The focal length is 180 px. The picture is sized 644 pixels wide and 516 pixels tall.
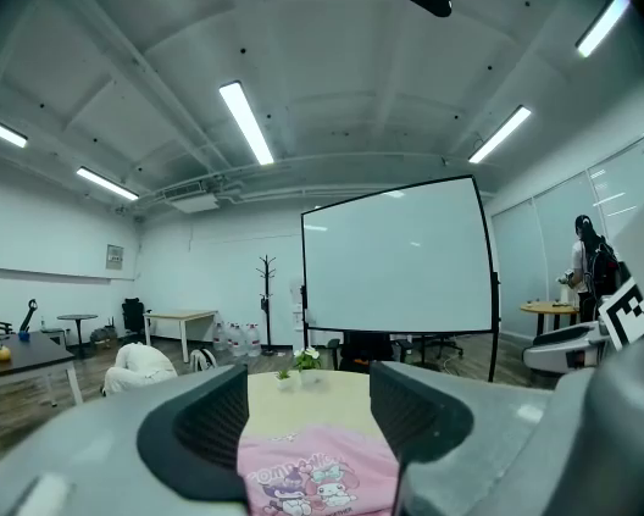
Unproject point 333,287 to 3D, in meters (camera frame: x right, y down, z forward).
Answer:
(0.080, 0.199, 1.239)

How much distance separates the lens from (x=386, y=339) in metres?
1.549

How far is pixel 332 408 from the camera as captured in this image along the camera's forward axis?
471 millimetres

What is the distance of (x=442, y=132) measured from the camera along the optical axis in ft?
8.965

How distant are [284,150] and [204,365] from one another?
3.576m

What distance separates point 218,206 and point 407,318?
373.6cm

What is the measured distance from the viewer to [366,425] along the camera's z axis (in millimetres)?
379

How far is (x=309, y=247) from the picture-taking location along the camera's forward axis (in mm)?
1364

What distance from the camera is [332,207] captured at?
51.28 inches

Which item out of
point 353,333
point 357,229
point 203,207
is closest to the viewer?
point 357,229

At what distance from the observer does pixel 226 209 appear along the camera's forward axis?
3.564 meters

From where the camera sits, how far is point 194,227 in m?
3.515

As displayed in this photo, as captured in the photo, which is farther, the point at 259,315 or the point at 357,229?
the point at 259,315

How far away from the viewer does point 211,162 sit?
9.249 ft

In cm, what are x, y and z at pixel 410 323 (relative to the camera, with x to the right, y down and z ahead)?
(52.1, 37.6, 98.6)

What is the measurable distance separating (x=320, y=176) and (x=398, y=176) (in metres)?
1.655

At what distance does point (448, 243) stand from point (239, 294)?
10.656 ft

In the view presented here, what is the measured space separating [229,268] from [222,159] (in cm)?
200.2

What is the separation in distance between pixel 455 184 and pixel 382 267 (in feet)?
2.186

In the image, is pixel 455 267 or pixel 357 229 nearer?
pixel 455 267

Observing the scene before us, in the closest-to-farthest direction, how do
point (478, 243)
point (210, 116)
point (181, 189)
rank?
1. point (478, 243)
2. point (210, 116)
3. point (181, 189)

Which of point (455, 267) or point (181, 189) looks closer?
point (455, 267)

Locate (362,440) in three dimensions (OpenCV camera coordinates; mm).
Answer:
(108, 436, 318)
